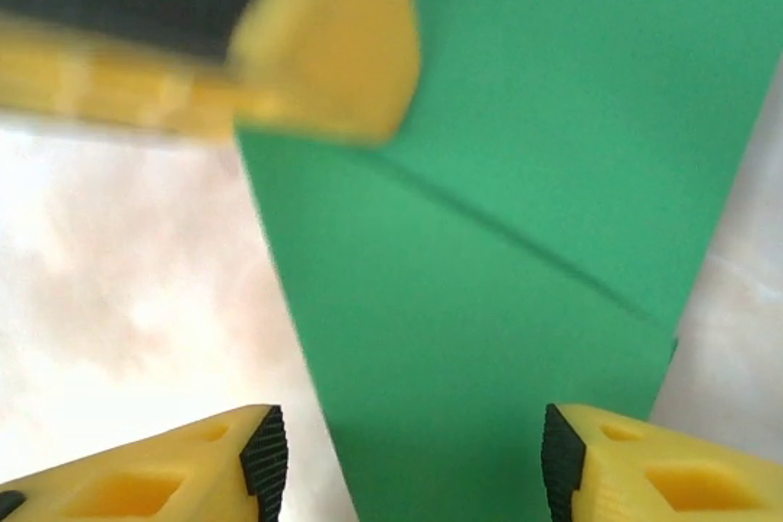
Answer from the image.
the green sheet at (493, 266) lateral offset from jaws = right: 15 mm
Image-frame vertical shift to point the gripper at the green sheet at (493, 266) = up
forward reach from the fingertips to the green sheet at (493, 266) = 22 mm
